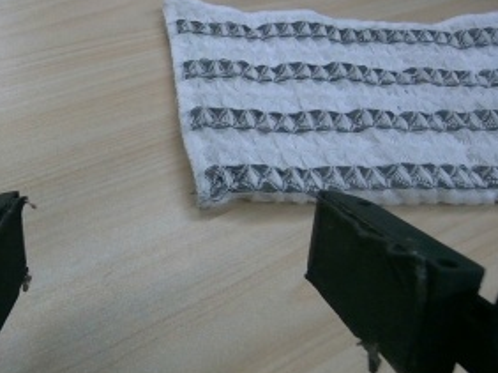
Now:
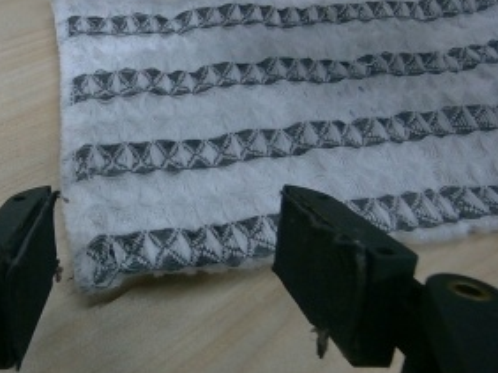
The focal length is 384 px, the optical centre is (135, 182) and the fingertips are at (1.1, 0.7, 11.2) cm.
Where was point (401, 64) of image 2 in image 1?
[440, 77]
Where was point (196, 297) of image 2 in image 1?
[283, 219]
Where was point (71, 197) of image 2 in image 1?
[189, 139]
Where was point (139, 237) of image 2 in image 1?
[243, 168]
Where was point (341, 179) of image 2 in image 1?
[393, 150]
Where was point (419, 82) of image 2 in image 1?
[454, 91]
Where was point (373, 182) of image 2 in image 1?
[418, 155]
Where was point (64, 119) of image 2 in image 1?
[179, 89]
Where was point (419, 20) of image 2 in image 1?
[454, 47]
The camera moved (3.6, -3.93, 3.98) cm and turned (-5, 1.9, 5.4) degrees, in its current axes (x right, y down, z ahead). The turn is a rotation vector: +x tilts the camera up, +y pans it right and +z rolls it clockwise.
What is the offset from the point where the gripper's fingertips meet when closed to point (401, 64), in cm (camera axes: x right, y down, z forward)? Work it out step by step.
Same point in image 1: (440, 77)
Lens distortion: small
With the camera's turn undone = (440, 77) rotated by (5, -1.9, -5.4) degrees = (416, 15)
Shift in y = 15 - 64 = -49 px
Pixels from centre = 15 - 182 = -167 px
Depth = (focal length * move down - pixels from centre * move ahead) / shift = (384 * (-3.93) - (-167) * 3.98) / (-49) = (-1509.12 - (-664.66)) / (-49) = -844.46 / (-49) = 17.2 cm
Right of the camera: about 12.1 cm
Down from the camera: about -5.4 cm
From the fingertips = (right, down, depth) - fingertips = (12.1, -5.4, 17.2) - (1.1, 0.7, 11.2) = (11.0, -6.1, 6.0) cm
Would the fingertips close on that exact spot? no
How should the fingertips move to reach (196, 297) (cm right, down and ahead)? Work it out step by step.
Same point in image 1: (283, 219)
Lens distortion: small
With the camera's turn undone = (283, 219) rotated by (5, -1.9, -5.4) degrees = (269, 172)
Shift in y = 172 - 297 = -125 px
Pixels from centre = 172 - 182 = -10 px
Depth = (focal length * move down - pixels from centre * move ahead) / shift = (384 * (-3.93) - (-10) * 3.98) / (-125) = (-1509.12 - (-39.8)) / (-125) = -1469.32 / (-125) = 11.8 cm
Right of the camera = (x - centre x) * depth / focal length = (196 - 135) * 11.8 / 384 = 1.9 cm
Down from the camera = (y - centre y) * depth / focal length = (297 - 182) * 11.8 / 384 = 3.5 cm
From the fingertips = (right, down, depth) - fingertips = (1.9, 3.5, 11.8) - (1.1, 0.7, 11.2) = (0.8, 2.8, 0.6) cm
Would the fingertips close on that exact spot? no
